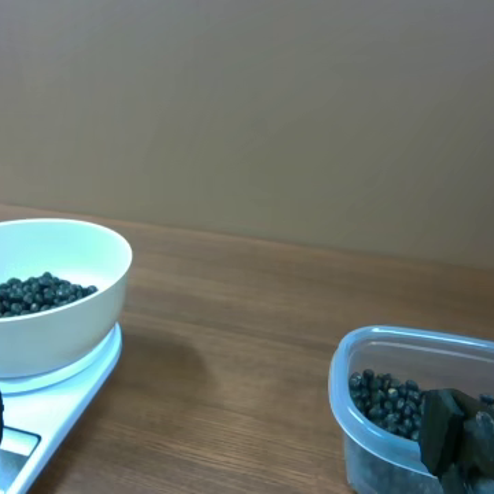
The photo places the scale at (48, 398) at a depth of 317 millimetres.
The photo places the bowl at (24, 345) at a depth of 281 millimetres.
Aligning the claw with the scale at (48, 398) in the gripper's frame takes 123 millimetres to the left and 160 millimetres down.
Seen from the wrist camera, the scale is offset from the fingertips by 123 millimetres to the left.
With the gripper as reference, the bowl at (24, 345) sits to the left.
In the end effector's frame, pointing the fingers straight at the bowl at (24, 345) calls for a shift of 125 millimetres to the left and 103 millimetres down.
